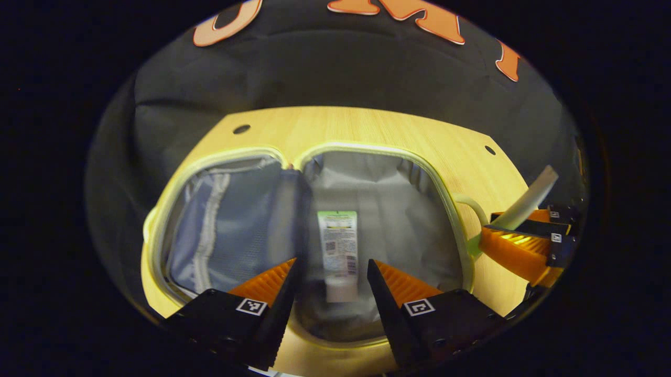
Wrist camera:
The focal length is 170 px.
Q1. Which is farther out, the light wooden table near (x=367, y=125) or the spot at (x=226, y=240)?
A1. The light wooden table near (x=367, y=125).

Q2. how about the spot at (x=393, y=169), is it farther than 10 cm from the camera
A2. Yes.

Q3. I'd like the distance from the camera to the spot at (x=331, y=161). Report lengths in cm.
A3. 27.7 cm.

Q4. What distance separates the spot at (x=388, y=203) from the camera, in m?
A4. 0.253 m.

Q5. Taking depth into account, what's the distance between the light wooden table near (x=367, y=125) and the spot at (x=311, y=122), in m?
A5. 0.156 m.

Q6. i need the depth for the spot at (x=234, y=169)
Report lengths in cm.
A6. 25.9 cm.

